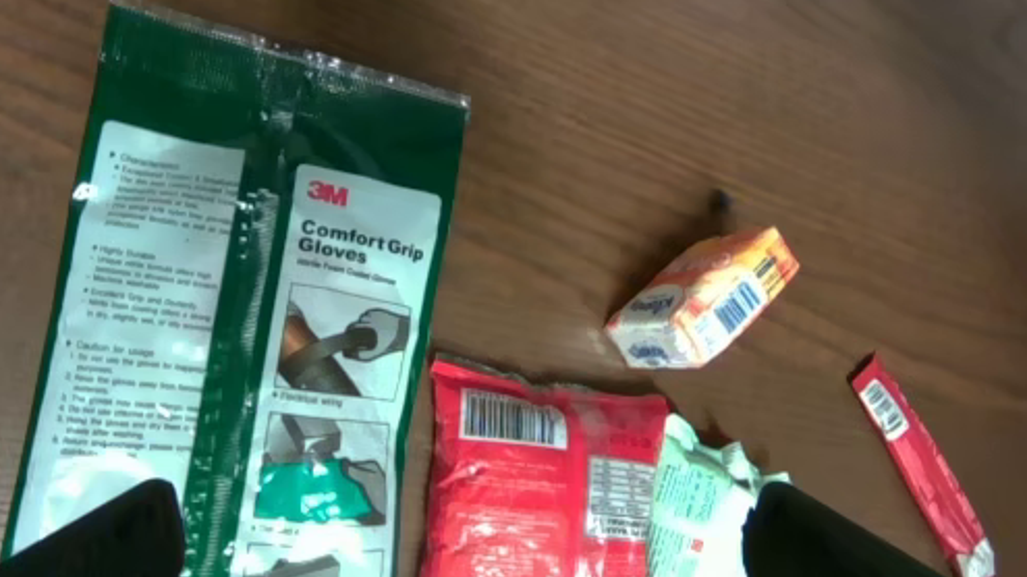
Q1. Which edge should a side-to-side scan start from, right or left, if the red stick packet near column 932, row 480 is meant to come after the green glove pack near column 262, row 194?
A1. left

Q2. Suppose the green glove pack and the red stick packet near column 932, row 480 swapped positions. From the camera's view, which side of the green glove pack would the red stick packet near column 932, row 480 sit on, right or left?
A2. left

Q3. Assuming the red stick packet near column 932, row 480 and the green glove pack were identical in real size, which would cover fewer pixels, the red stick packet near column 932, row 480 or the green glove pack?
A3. the red stick packet

